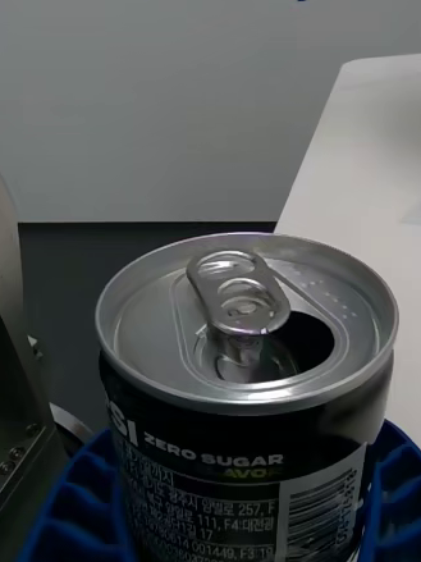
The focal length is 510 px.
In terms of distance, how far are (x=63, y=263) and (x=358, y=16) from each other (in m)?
1.156

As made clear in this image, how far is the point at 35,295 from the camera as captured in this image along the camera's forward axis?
1.562m

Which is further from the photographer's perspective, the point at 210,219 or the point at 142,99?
the point at 210,219

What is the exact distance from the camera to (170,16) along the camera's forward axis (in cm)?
133.1

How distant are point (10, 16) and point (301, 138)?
35.01 inches

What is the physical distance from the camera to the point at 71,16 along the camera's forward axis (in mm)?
1373

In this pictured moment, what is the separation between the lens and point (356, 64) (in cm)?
68.5

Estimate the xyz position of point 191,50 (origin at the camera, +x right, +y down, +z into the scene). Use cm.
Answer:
(-5.3, -64.1, 137.6)

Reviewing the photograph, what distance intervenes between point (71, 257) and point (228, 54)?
2.715 feet

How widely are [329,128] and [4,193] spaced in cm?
31.6

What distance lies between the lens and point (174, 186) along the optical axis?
162.8 cm

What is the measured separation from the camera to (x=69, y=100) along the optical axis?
1.512 metres

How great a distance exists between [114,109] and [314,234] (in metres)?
1.349

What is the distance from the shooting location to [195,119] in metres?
1.488

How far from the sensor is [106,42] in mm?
1400

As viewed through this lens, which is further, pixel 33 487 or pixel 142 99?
pixel 142 99

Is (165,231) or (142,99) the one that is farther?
(165,231)

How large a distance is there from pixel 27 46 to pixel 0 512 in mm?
1481

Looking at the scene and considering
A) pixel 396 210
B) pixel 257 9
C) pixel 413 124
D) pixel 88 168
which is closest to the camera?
pixel 396 210

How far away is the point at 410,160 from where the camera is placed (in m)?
0.388

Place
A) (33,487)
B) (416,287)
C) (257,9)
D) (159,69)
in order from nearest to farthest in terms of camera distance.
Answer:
(416,287)
(33,487)
(257,9)
(159,69)

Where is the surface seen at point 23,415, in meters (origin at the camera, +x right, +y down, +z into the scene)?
(-0.102, 0.073, 0.284)

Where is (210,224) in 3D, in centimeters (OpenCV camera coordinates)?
(0.2, -18.9, 168.1)
